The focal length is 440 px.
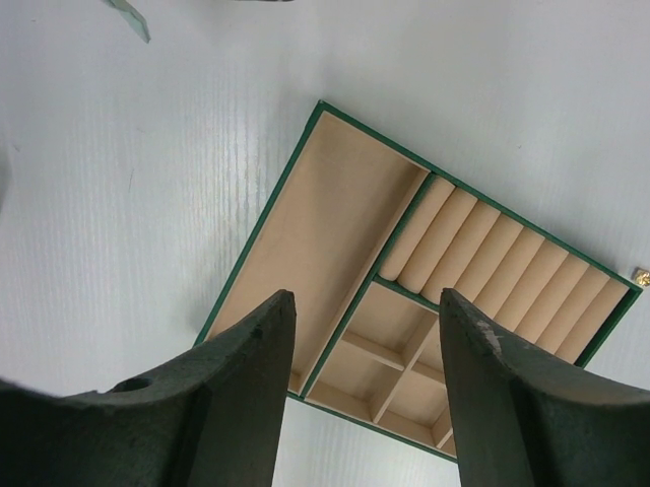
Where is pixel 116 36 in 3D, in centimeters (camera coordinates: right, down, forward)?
(-10.2, -10.2, 22.6)

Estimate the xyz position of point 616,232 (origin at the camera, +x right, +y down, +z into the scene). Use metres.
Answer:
(0.181, -0.007, 0.253)

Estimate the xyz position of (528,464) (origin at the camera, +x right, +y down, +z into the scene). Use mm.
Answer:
(30, 33, 62)

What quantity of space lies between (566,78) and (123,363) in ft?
1.001

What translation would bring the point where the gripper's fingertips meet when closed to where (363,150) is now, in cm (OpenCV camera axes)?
(0.7, -6.9, 8.9)

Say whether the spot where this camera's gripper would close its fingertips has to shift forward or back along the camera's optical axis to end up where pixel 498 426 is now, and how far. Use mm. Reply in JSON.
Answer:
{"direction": "back", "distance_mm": 71}

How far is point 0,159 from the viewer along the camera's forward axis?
9.54 inches

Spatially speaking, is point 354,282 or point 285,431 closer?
point 354,282

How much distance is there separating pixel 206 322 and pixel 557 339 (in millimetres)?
207

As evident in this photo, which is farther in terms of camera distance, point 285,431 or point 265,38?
point 285,431

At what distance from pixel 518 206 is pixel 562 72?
7.7cm

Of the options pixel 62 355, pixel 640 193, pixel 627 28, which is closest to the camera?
pixel 627 28

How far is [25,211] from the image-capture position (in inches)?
9.83

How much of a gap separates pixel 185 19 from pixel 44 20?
65 millimetres

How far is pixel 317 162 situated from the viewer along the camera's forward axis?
239 millimetres

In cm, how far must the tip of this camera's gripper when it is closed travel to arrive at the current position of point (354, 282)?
10.2

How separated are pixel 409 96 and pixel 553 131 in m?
0.085

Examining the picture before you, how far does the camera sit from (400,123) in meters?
0.236

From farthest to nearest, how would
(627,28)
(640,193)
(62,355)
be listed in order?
(62,355) > (640,193) > (627,28)

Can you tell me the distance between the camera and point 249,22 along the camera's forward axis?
224 millimetres

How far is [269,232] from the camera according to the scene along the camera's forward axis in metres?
0.249

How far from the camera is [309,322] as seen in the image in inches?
10.32

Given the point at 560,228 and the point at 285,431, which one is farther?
the point at 285,431

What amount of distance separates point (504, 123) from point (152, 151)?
191mm

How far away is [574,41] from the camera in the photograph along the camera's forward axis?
22.4cm

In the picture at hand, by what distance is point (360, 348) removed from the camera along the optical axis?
260 millimetres

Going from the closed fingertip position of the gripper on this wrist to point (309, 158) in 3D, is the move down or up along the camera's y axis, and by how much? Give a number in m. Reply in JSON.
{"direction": "up", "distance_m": 0.065}
